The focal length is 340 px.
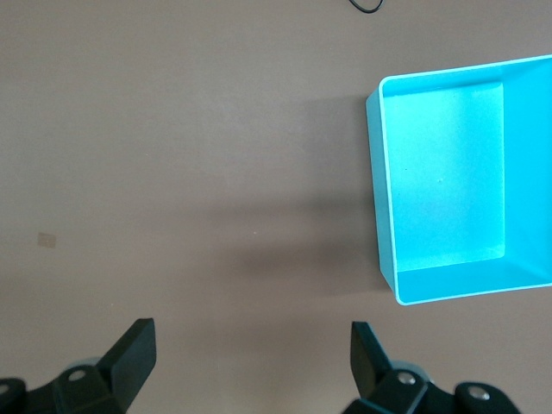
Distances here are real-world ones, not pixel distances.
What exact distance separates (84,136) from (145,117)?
0.105m

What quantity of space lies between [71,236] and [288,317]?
0.399 meters

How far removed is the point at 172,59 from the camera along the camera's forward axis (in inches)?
20.35

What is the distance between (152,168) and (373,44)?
40.3 centimetres

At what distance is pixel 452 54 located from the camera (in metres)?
0.521

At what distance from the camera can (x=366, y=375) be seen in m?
0.121

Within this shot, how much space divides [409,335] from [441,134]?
1.169 ft

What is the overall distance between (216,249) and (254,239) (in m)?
0.069

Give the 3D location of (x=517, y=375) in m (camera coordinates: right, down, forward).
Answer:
(0.446, 0.311, 0.616)

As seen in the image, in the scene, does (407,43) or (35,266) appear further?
(35,266)

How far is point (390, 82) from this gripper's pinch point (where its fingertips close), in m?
0.402

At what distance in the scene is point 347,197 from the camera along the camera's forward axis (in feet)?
1.826

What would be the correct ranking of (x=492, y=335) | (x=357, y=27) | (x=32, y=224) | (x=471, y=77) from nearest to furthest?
(x=471, y=77), (x=357, y=27), (x=32, y=224), (x=492, y=335)

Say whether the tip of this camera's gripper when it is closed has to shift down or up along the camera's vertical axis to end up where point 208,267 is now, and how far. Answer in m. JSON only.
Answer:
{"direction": "down", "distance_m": 0.042}

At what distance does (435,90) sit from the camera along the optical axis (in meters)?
0.527

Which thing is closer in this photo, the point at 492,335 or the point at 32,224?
the point at 32,224

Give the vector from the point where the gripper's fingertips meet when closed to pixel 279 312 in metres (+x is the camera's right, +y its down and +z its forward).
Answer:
(0.012, 0.125, 0.426)

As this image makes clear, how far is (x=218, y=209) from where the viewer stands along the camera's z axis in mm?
557

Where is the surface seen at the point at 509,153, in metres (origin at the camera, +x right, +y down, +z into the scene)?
(0.377, -0.089, 0.539)

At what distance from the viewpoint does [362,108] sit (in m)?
0.533

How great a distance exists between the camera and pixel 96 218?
55.8 cm

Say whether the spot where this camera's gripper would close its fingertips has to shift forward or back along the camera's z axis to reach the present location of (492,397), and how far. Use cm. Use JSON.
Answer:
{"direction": "back", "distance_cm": 7.0}

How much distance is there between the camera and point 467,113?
1.752ft

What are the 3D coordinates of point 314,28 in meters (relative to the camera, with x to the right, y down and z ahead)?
(0.056, -0.278, 0.512)

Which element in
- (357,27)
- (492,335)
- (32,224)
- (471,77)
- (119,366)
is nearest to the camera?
(119,366)

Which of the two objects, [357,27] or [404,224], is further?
[404,224]

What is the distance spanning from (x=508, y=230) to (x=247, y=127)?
47.2 centimetres
